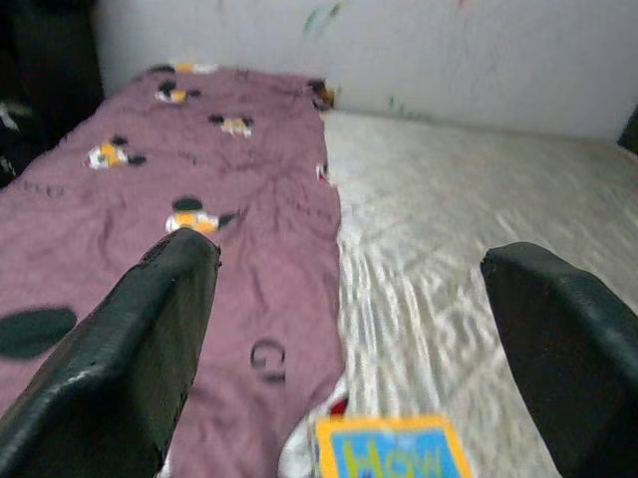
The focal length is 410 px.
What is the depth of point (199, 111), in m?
1.134
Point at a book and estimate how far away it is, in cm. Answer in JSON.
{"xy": [394, 450], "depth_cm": 43.7}
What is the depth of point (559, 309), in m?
0.072
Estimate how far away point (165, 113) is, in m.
1.094
